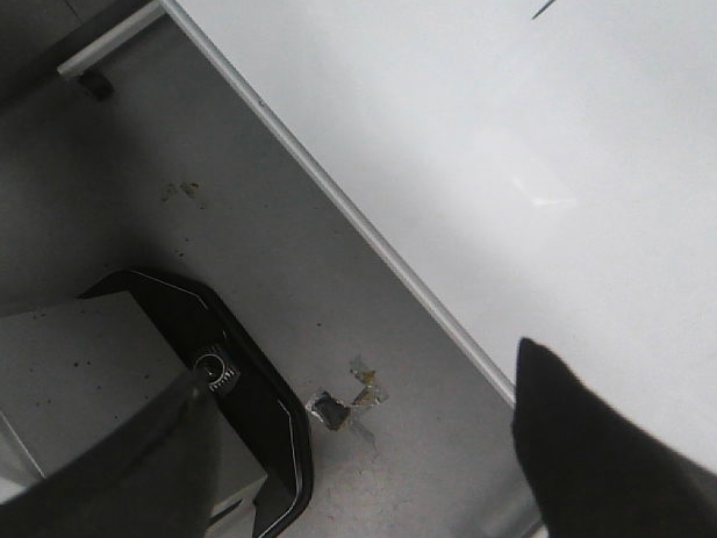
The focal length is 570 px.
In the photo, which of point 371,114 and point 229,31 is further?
point 229,31

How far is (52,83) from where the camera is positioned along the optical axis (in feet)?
3.899

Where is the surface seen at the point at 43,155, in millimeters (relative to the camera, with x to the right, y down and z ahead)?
(-647, -234, 1180)

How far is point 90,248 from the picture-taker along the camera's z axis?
1.145 metres

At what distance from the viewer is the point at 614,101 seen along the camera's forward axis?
0.304 m

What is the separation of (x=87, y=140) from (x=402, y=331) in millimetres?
760

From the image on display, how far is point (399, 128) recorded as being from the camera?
0.407 metres

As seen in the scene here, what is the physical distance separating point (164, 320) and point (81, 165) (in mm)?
435

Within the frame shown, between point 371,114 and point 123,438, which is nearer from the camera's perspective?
point 123,438

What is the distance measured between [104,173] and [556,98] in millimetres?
1068

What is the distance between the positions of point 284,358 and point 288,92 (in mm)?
725

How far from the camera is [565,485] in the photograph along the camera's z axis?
0.307ft

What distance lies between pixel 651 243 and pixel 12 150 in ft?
4.083

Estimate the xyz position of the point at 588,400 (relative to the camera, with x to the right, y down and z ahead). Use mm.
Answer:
(37, 21, 94)

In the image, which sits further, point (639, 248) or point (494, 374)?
point (494, 374)

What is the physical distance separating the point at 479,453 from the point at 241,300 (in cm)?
53.7

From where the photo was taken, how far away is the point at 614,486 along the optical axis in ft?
0.251

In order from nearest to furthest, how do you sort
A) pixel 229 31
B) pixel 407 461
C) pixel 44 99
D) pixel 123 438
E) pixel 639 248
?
pixel 123 438, pixel 639 248, pixel 229 31, pixel 407 461, pixel 44 99

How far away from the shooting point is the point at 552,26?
12.12 inches

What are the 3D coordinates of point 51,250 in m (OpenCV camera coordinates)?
(-0.606, -0.037, 1.140)

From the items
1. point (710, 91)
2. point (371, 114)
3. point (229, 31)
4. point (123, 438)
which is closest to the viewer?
point (123, 438)

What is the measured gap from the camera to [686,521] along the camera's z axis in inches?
2.47

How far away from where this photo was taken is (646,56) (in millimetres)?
285
